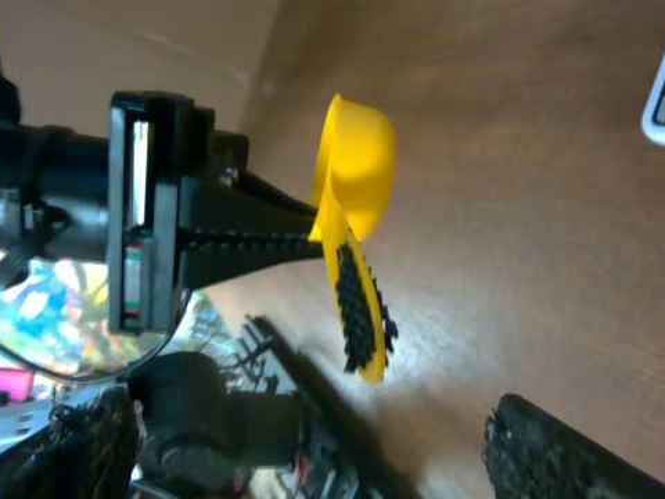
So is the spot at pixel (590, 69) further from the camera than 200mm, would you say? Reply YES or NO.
YES
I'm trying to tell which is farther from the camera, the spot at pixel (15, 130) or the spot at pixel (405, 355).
spot at pixel (405, 355)
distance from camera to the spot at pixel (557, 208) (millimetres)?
268
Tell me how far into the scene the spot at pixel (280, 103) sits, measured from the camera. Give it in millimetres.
690
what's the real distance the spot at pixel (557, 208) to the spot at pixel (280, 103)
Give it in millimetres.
514
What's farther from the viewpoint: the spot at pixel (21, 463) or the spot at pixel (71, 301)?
spot at pixel (71, 301)
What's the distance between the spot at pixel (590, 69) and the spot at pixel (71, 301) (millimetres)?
2117
